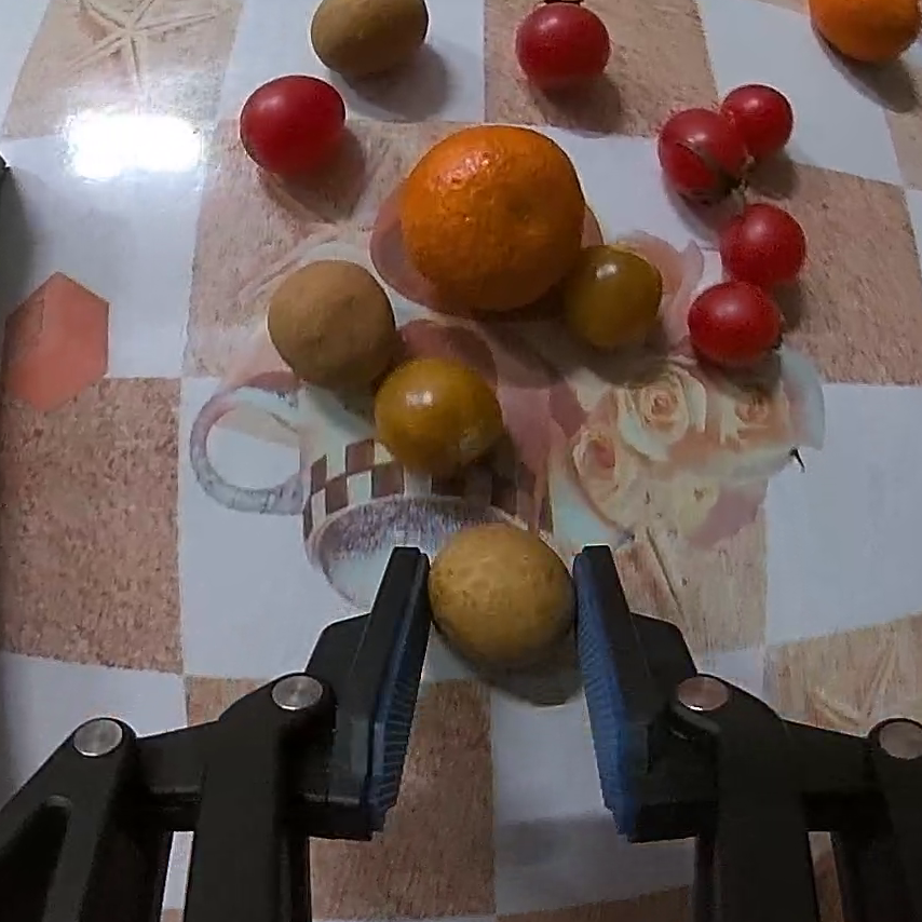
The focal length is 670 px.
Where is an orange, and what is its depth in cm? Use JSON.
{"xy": [492, 205], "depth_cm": 11.5}
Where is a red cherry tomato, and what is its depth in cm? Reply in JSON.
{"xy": [294, 118], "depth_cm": 12.6}
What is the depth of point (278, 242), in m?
0.139
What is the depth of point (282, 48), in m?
0.147
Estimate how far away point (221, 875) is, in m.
0.049
